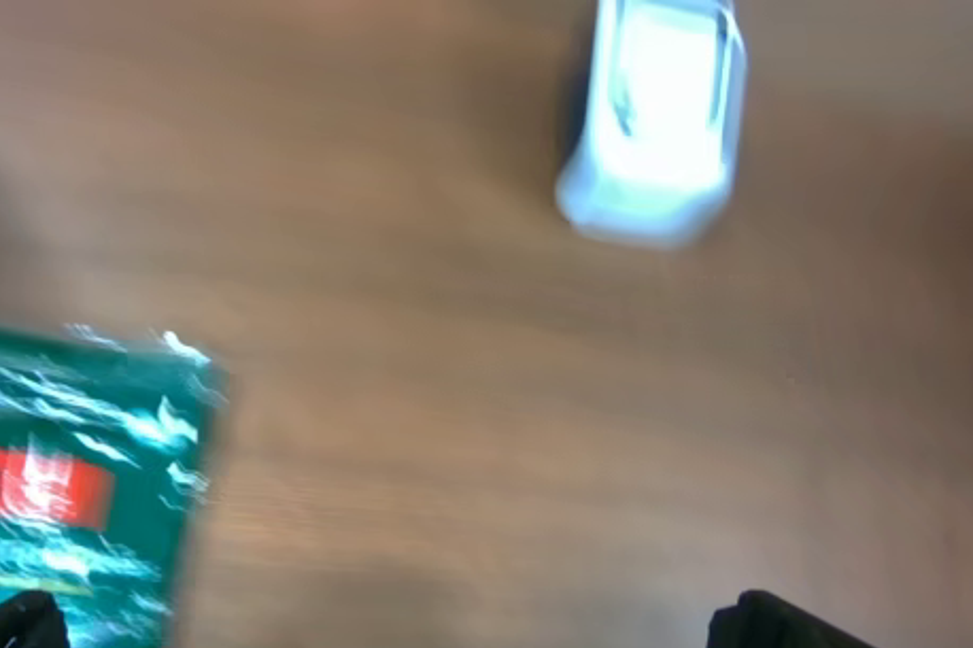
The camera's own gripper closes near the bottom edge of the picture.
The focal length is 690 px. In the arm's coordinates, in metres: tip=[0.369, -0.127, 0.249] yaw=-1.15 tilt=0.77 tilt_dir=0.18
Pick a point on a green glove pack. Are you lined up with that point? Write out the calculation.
Green glove pack: at (32, 496)
Going straight down, the gripper lands at: (276, 599)
Gap right in the picture ≈ -0.116 m
Gap up in the picture ≈ 0.045 m
Picture right, in the arm's axes = (cos(yaw), sin(yaw)) = (cos(-1.15), sin(-1.15)) = (0.408, -0.913)
Picture up, in the arm's axes = (-sin(yaw), cos(yaw)) = (0.913, 0.408)
Move = gap right × picture right + gap up × picture up = -0.116 × (0.408, -0.913) + 0.045 × (0.913, 0.408) = (-0.006, 0.124) m
Target = tip + move = (0.369, -0.127) + (-0.006, 0.124) = (0.363, -0.003) m
Distance to move = √((-0.006)² + 0.124²) = 0.124 m
Lined up (within 0.02 m)? 0.124 ≥ 0.02, so no
